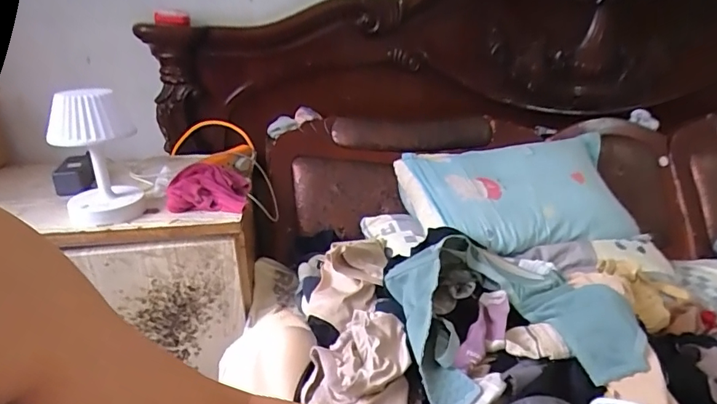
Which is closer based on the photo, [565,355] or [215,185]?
[565,355]

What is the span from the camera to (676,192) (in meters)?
1.27

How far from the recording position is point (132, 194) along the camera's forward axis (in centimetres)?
84.9

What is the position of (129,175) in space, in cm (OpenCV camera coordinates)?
(-49.0, -5.6, 99.1)

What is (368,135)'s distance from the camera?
3.805ft

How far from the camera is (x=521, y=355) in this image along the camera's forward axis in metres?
0.67

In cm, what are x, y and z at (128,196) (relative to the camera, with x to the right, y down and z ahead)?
(-42.0, -1.1, 84.7)

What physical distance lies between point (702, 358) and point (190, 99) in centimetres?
112.1

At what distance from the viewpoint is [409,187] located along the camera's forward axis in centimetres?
107.0

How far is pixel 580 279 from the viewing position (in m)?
0.78

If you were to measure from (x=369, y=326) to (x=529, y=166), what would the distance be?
0.58 meters

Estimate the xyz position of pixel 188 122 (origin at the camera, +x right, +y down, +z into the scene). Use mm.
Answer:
(-431, -201, 1179)

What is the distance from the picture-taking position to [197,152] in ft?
3.74

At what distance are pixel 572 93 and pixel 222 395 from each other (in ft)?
3.80

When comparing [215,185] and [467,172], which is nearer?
[215,185]

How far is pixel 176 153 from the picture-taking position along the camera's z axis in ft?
3.68

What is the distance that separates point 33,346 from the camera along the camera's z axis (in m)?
0.22

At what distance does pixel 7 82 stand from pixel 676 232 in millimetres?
1710

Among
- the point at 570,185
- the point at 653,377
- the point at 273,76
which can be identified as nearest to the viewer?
the point at 653,377

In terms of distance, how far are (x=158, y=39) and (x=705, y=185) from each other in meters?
1.39

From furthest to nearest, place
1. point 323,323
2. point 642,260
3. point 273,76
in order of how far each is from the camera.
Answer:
point 273,76
point 642,260
point 323,323

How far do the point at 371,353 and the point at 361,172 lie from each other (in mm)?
562

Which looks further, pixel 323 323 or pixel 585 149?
pixel 585 149
